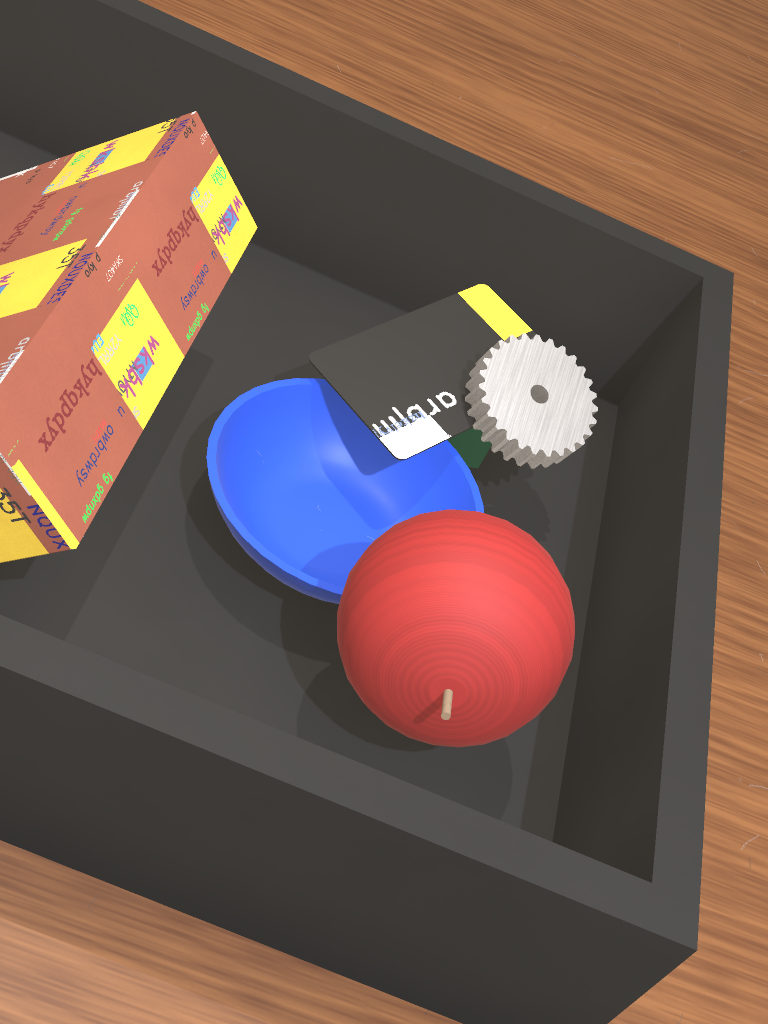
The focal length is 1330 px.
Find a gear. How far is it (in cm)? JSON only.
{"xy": [531, 401], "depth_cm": 45.9}
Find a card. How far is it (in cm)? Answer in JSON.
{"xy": [419, 368], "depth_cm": 47.1}
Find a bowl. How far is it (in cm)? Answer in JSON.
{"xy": [319, 483], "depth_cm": 46.8}
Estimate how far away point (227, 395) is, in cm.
48.7
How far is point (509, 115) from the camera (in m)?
0.709
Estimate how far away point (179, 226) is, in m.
0.413
